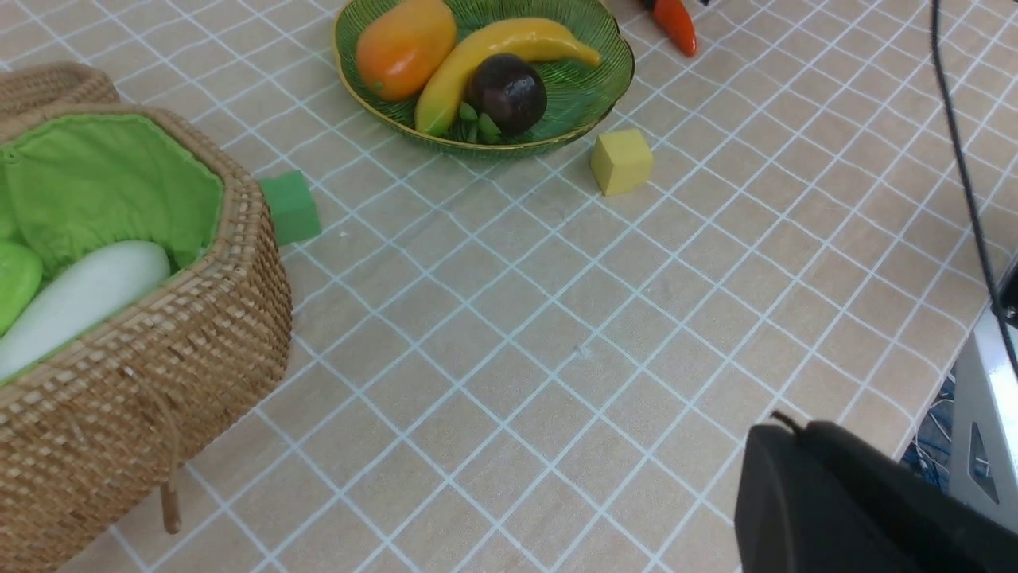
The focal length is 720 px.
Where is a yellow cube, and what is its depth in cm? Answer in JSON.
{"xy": [620, 160], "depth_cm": 56.2}
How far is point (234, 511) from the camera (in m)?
0.410
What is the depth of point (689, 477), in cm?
44.6
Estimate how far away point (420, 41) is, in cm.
57.2
